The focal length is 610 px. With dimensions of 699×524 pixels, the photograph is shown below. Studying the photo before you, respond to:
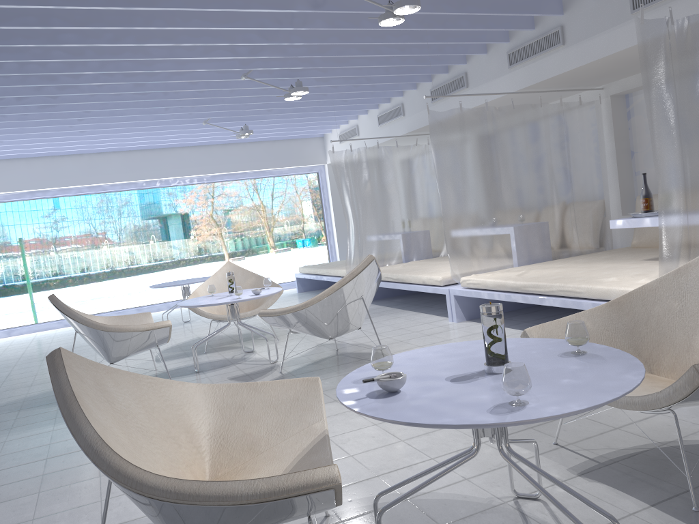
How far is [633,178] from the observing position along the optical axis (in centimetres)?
603

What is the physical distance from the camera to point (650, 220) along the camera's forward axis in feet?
13.9

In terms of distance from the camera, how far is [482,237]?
5.41 meters

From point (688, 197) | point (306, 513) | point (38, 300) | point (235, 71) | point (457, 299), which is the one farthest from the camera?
point (38, 300)

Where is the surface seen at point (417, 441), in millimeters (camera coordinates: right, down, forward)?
(299, 790, 2668)

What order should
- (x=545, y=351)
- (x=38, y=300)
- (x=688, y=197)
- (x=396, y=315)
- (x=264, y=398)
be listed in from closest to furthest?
(x=545, y=351)
(x=264, y=398)
(x=688, y=197)
(x=396, y=315)
(x=38, y=300)

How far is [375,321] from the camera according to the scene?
5872mm

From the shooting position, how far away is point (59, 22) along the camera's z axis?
3.84 m

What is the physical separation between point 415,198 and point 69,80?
13.7ft

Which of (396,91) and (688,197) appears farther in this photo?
(396,91)

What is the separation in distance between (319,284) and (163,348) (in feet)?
12.7

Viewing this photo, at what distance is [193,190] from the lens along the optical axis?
36.4 feet

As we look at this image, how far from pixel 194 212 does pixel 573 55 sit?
7750mm

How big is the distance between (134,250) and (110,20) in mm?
7228

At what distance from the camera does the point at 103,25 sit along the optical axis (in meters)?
3.94

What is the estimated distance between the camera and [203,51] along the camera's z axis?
4881mm

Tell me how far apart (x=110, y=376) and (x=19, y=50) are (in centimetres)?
360

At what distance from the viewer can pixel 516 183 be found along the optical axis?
18.3ft

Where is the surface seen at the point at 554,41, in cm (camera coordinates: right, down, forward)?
(173, -186, 510)

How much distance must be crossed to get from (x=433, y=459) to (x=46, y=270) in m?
9.45

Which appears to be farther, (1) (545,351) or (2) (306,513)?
(1) (545,351)

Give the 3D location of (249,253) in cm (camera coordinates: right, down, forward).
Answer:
(-190, -16, 1151)
